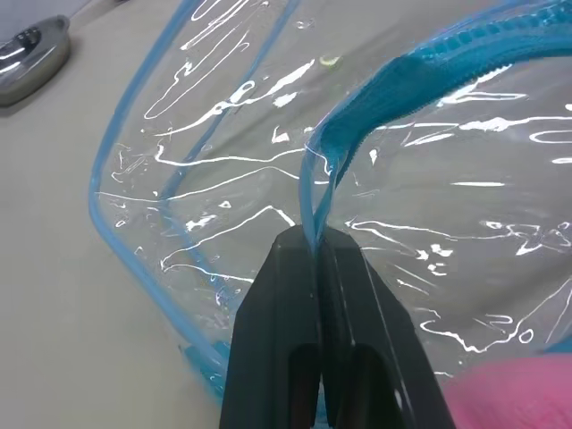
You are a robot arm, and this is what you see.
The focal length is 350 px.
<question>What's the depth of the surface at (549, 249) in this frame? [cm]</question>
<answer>Roughly 13.6 centimetres.</answer>
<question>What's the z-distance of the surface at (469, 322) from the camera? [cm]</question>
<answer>Roughly 13.2 centimetres.</answer>
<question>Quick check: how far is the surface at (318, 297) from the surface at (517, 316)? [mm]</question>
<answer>Roughly 97 millimetres.</answer>
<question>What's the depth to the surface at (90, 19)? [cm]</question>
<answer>Roughly 52.8 centimetres.</answer>
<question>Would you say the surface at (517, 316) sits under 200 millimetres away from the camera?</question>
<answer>Yes.</answer>
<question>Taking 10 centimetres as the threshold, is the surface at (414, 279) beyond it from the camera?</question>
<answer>Yes.</answer>
